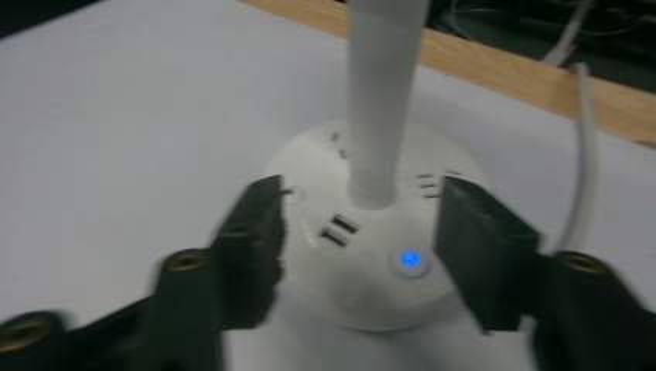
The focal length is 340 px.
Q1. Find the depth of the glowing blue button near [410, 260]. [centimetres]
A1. I'd say 13.9 centimetres.

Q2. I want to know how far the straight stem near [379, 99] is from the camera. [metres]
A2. The straight stem near [379, 99] sits about 0.112 metres away.

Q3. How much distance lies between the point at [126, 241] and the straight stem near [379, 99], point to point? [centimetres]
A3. They're about 16.1 centimetres apart.

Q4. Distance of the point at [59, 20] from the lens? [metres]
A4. The camera is 0.368 metres from the point at [59, 20].

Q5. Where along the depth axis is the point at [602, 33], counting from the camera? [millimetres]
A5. It's about 1501 millimetres away.

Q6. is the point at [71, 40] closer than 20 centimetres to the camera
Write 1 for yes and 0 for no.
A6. 0

